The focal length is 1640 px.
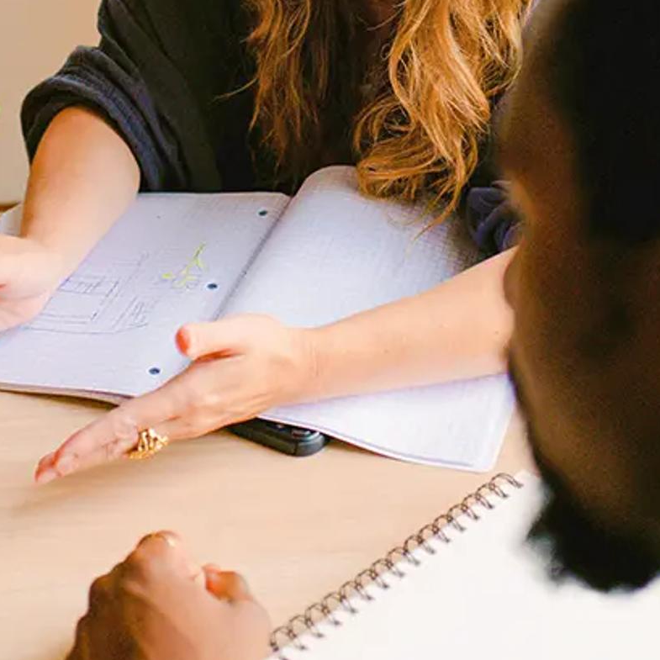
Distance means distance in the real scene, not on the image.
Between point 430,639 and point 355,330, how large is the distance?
0.28 metres

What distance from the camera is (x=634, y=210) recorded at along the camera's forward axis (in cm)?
49

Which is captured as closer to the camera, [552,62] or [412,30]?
[552,62]

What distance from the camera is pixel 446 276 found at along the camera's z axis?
3.95 ft

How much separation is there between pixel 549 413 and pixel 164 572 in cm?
32

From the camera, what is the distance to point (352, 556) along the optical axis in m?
0.93

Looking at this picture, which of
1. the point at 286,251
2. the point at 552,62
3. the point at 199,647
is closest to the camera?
the point at 552,62

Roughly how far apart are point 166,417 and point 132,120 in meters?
0.46

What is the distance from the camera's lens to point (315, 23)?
4.72 feet

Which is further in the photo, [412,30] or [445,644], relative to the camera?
[412,30]

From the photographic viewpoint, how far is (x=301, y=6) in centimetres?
142

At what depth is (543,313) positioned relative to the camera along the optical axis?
22.2 inches

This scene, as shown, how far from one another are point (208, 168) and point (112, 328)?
35 centimetres

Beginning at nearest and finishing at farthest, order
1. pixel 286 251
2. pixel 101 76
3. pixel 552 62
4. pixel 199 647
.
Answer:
pixel 552 62, pixel 199 647, pixel 286 251, pixel 101 76

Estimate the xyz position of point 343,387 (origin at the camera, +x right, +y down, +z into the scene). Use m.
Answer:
(0.01, 0.04, 1.06)

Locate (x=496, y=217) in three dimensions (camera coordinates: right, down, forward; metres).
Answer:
(0.12, -0.08, 1.22)

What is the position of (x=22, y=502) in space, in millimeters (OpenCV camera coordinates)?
(-184, 102, 983)

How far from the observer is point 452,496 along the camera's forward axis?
974 mm

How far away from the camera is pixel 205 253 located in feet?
4.05

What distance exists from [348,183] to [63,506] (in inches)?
17.0

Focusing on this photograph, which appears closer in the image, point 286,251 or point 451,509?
point 451,509

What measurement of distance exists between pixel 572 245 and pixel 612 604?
0.37m

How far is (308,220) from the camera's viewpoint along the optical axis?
1247 millimetres
